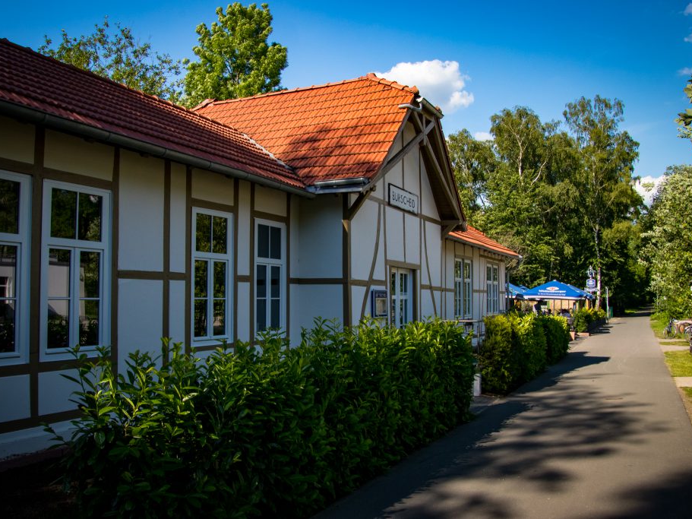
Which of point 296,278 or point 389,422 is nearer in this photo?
point 389,422

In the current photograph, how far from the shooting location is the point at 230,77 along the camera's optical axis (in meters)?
31.4

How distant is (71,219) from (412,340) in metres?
4.52

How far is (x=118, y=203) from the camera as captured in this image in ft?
26.4

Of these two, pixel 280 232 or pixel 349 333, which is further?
pixel 280 232

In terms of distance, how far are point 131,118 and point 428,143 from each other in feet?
26.2

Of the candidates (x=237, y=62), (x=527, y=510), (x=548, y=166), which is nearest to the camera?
(x=527, y=510)

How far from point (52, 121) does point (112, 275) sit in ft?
6.82

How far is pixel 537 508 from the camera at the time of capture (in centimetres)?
590

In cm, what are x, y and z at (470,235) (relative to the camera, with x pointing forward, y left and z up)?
(2333, -461, 90)

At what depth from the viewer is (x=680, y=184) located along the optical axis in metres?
21.6

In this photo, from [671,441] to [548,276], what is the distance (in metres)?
46.7

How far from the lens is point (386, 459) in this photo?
7036 millimetres

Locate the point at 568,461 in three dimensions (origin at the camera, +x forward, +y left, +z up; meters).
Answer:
(7.69, -2.71, -2.46)

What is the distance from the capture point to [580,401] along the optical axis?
491 inches

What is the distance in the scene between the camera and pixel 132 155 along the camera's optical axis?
27.4ft

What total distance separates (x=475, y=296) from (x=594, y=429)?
13.8 metres

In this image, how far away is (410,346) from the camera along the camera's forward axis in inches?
314

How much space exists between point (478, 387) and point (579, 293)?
26.3 meters

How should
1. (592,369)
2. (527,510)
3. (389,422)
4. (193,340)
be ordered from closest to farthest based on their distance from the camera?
(527,510) < (389,422) < (193,340) < (592,369)

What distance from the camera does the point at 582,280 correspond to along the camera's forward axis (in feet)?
187

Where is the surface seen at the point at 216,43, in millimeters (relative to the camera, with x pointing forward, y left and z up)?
(31008, 6399, 10688)
